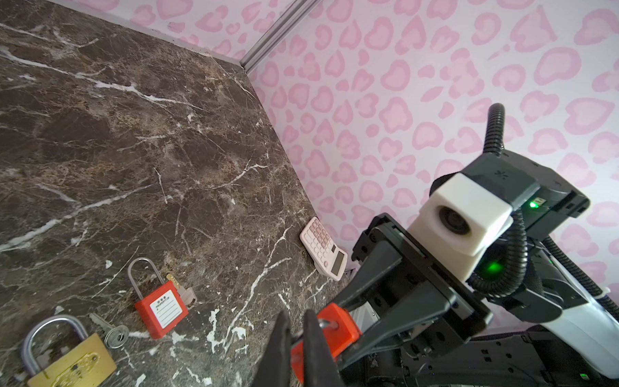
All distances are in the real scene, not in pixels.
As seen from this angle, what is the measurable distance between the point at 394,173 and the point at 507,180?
0.571 m

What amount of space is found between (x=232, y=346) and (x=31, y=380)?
0.679 ft

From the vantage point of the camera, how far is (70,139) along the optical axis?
25.7 cm

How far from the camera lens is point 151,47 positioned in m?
0.416

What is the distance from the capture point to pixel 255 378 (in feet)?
0.203

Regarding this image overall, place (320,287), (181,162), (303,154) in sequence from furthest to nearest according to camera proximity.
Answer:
1. (303,154)
2. (320,287)
3. (181,162)

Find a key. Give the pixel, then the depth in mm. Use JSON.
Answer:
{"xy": [116, 336], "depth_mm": 227}

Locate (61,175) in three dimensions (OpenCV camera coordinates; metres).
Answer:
(-0.277, -0.019, 0.238)

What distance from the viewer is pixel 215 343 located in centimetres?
31.1

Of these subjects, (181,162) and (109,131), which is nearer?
(109,131)

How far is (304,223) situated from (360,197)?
21.4cm

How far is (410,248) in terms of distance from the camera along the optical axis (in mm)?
189

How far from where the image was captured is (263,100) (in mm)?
765

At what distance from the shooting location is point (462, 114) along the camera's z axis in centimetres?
59.4

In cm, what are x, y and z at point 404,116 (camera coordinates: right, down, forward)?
(25.5, -19.5, 63.7)

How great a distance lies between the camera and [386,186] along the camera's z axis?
70.0cm

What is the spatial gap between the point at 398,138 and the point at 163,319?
0.641 m

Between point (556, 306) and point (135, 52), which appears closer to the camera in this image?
point (556, 306)
